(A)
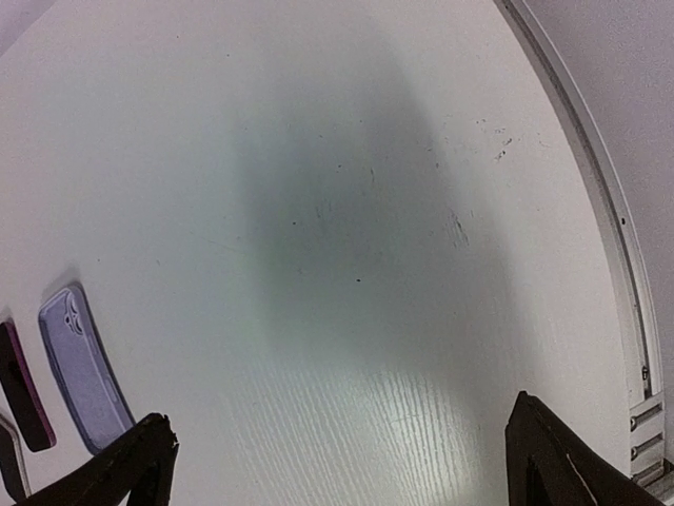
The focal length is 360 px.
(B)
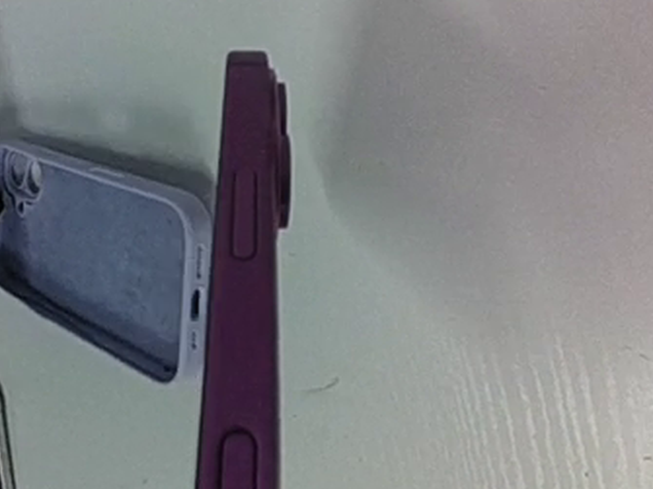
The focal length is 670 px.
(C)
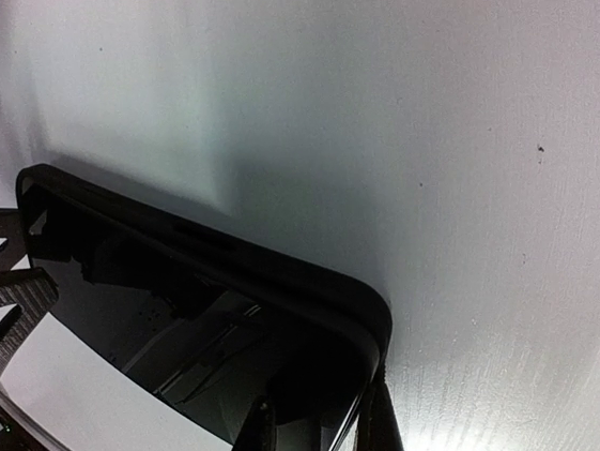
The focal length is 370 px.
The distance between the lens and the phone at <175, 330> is 105 millimetres.
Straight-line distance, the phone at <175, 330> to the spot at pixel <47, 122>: 93 millimetres.
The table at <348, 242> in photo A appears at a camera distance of 220 millimetres.
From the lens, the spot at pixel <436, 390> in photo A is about 206 millimetres away.
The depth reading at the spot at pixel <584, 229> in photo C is 62 millimetres.
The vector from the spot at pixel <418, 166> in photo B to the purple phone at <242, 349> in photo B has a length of 120 millimetres.
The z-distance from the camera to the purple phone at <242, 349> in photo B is 85 millimetres.
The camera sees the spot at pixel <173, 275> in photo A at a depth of 244 millimetres.
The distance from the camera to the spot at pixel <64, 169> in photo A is 276 millimetres.
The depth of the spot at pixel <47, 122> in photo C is 115 millimetres.
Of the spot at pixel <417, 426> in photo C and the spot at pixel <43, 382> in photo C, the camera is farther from the spot at pixel <43, 382> in photo C.
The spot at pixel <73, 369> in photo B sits 308 millimetres from the camera.
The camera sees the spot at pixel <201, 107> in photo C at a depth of 87 millimetres.
